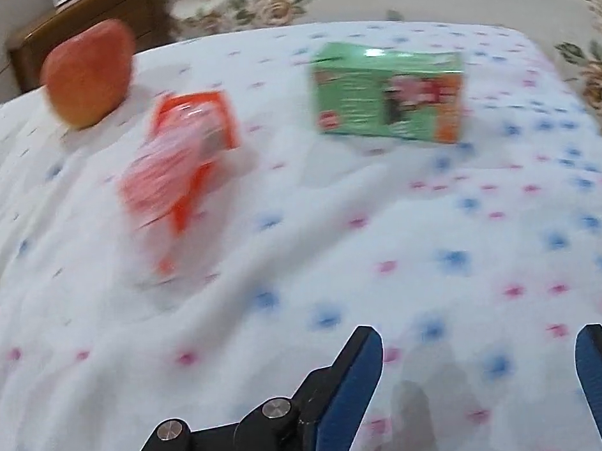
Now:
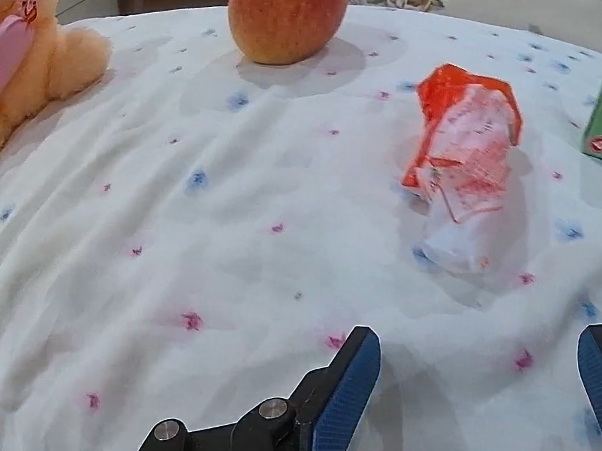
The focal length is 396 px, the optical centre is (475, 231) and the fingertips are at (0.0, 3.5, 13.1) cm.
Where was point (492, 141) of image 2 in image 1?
[157, 160]
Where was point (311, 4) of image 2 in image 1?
[93, 68]
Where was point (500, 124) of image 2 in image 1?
[183, 137]
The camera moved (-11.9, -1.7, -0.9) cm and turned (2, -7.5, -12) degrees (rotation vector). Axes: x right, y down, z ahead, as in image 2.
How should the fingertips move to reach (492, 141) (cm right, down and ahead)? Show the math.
Match in image 1: (157, 160)
Lens distortion: too large to triangulate
Depth by eye ≈ 15.6 cm
Right of the camera = (x - centre x) * depth / focal length = (492 - 475) * 15.6 / 396 = 0.7 cm
Down from the camera = (y - centre y) * depth / focal length = (141 - 231) * 15.6 / 396 = -3.5 cm
Offset = (right, down, depth) - fingertips = (0.7, -3.5, 15.6) - (0.0, 3.5, 13.1) = (0.7, -7.0, 2.5) cm
If I closed now, would that point be between the fingertips? no
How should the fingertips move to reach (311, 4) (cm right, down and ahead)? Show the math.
Match in image 1: (93, 68)
Lens distortion: too large to triangulate
Depth by eye ≈ 21.1 cm
Right of the camera ≈ -10.7 cm
Down from the camera ≈ -14.9 cm
Offset = (right, down, depth) - fingertips = (-10.7, -14.9, 21.1) - (0.0, 3.5, 13.1) = (-10.7, -18.4, 8.0) cm
If I closed now, would that point be between the fingertips? no
